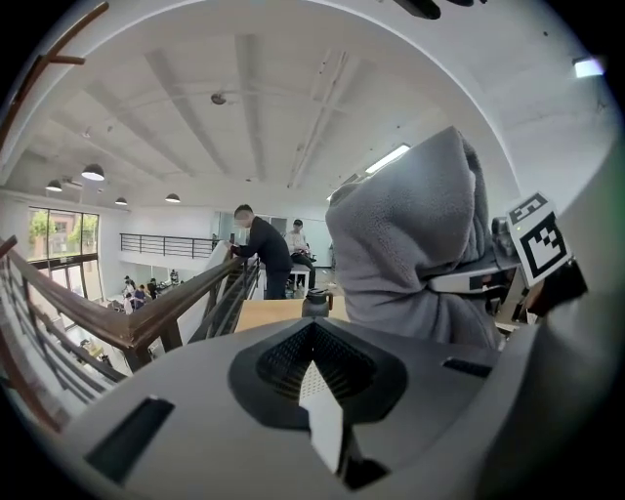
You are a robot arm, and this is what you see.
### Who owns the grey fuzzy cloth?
Can't tell from the photo

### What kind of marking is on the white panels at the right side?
Black-and-white blocky square markers

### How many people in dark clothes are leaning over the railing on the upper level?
One person is leaning over the railing.

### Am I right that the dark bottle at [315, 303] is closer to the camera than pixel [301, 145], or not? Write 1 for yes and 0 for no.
1

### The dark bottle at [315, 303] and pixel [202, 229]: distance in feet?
21.5

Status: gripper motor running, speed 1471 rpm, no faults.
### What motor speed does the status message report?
1471 rpm

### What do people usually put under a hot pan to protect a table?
A trivet or heat mat

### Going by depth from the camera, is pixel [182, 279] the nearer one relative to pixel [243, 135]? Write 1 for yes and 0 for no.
0

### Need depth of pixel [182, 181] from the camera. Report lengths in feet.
15.4

